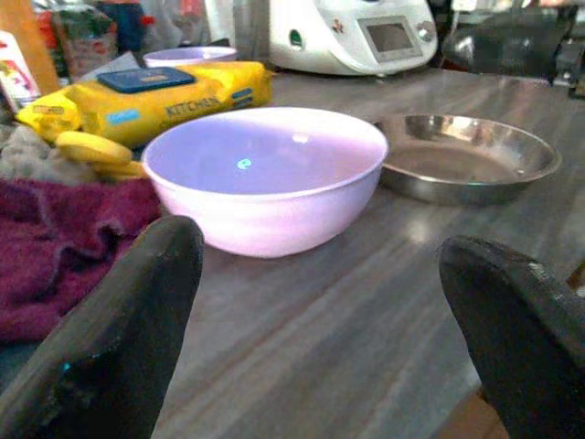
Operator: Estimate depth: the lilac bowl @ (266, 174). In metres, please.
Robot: 0.262 m.
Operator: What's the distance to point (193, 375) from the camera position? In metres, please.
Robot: 0.156 m, roughly.
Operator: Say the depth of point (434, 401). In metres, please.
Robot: I'd say 0.145 m.
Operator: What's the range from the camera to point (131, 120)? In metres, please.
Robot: Close to 0.329 m.
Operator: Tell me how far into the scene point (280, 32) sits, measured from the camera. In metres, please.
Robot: I'd estimate 0.654 m.
